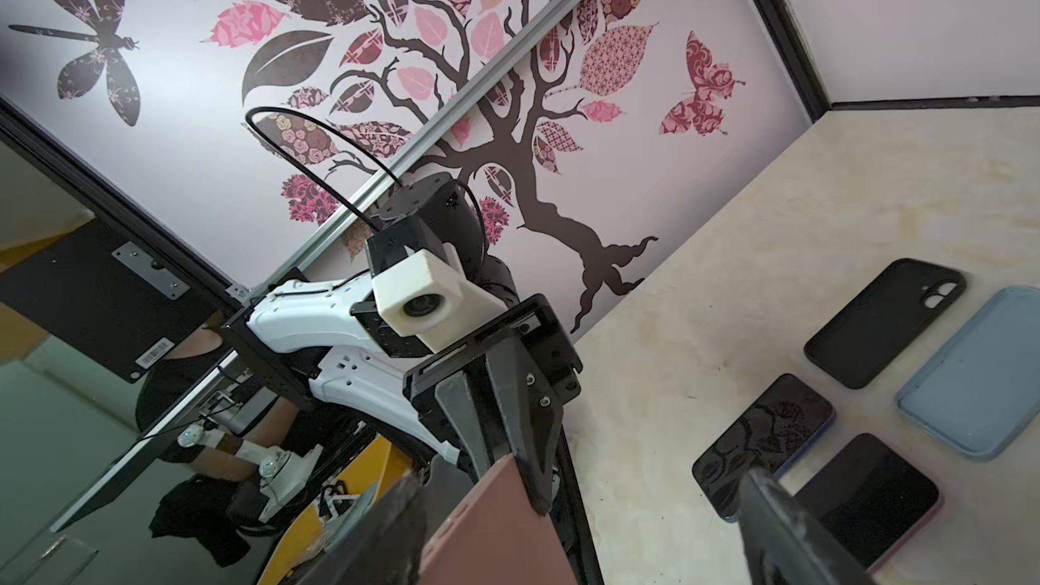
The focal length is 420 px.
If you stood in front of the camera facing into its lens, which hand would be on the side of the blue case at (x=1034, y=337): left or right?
left
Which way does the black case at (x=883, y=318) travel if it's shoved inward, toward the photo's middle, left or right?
left
